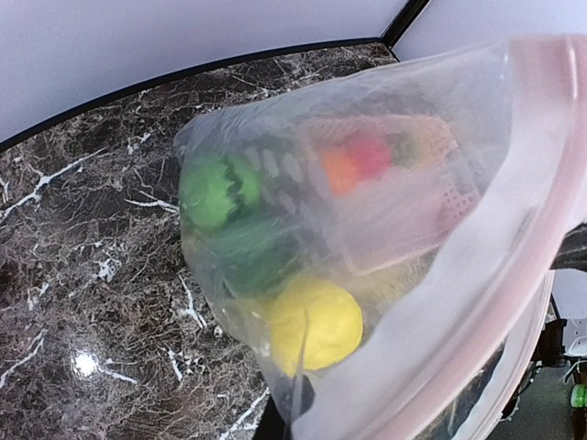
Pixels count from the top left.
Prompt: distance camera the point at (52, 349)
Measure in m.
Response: roughly 0.290 m

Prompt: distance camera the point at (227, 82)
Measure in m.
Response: roughly 0.481 m

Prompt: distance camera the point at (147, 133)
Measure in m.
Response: roughly 0.413 m

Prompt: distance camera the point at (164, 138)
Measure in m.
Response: roughly 0.419 m

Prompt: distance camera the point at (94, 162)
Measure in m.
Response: roughly 0.377 m

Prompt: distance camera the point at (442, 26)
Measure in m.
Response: roughly 0.570 m

